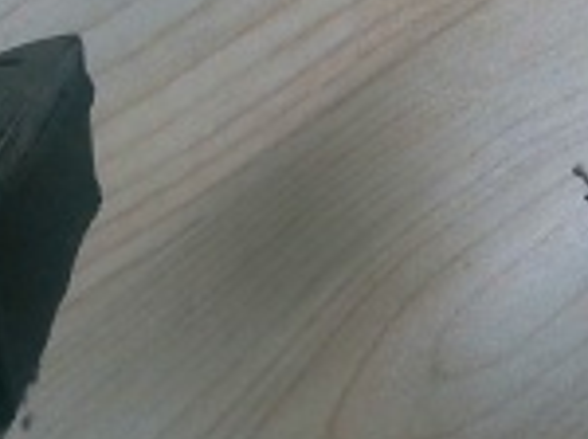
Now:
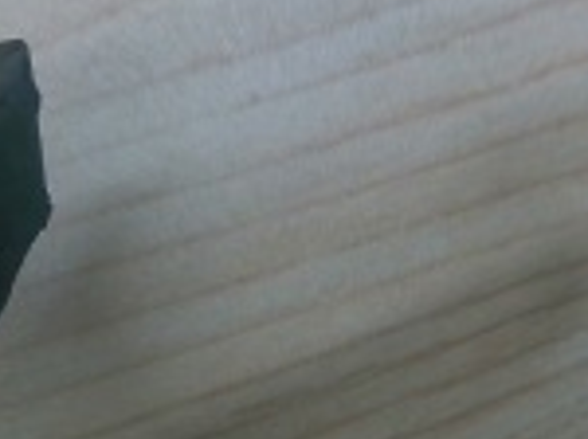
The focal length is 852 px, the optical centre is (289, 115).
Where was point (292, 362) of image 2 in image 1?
out of view
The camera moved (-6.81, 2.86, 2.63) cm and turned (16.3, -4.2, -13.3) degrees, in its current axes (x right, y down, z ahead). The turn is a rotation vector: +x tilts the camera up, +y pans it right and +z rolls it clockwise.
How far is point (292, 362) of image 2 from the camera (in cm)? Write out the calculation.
In image 1: out of view, so can't triangulate
Depth ~ 10.7 cm
